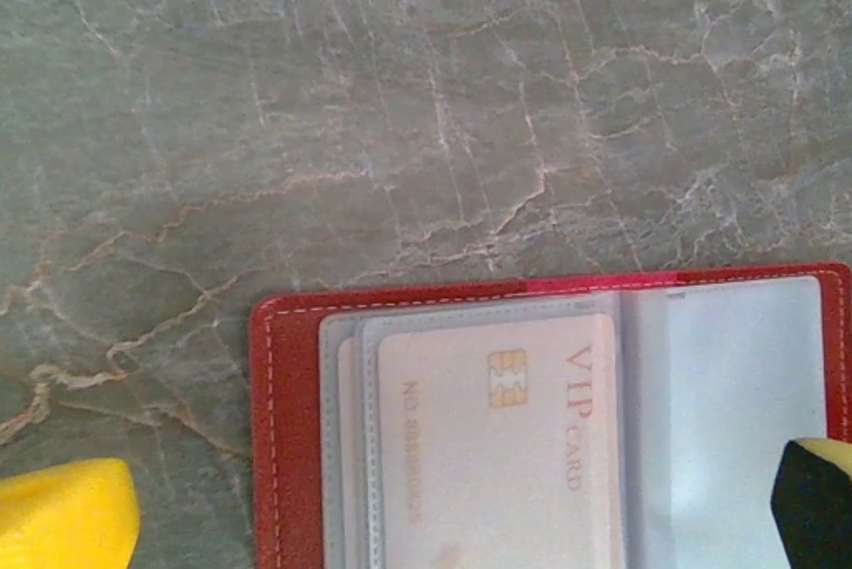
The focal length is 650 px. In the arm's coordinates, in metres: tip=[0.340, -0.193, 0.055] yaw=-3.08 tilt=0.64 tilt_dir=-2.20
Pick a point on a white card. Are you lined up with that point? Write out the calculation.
White card: pixel (498, 425)
Going straight down, the gripper lands at: (373, 415)
Offset right in the picture: about 0.026 m
Offset up in the picture: about -0.005 m
Picture right, in the arm's axes = (cos(yaw), sin(yaw)) = (cos(-3.08), sin(-3.08)) = (-0.998, -0.062)
Picture up, in the arm's axes = (-sin(yaw), cos(yaw)) = (0.062, -0.998)
Move = offset right * picture right + offset up * picture up = 0.026 * (-0.998, -0.062) + (-0.005) * (0.062, -0.998) = (-0.026, 0.003) m
Goal = tip + move = (0.340, -0.193) + (-0.026, 0.003) = (0.314, -0.190) m
Length of the move = sqrt((-0.026)^2 + 0.003^2) = 0.026 m
Lined up (within 0.02 m)? 0.026 >= 0.02, so no
